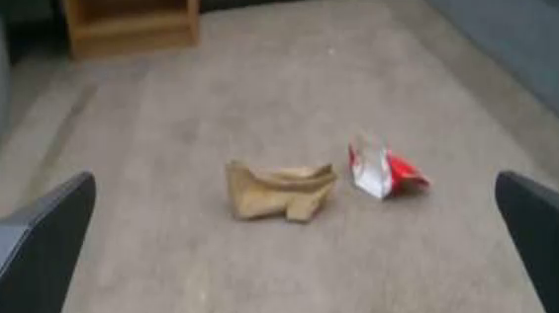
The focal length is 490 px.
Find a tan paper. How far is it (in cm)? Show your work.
Position in the image: (278, 189)
Edges: (228, 190), (330, 194)
Apparent size = sqrt((330 - 228)^2 + (194 - 190)^2) = 102 px
Actual size: about 17.1 cm
Depth = focal length * actual size / apparent size = 490 * 17.1 / 102 = 82.1 cm
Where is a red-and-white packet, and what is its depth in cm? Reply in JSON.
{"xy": [385, 174], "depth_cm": 81.6}
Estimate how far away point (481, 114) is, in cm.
102.8
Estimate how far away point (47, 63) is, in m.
1.543
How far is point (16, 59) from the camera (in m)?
1.606
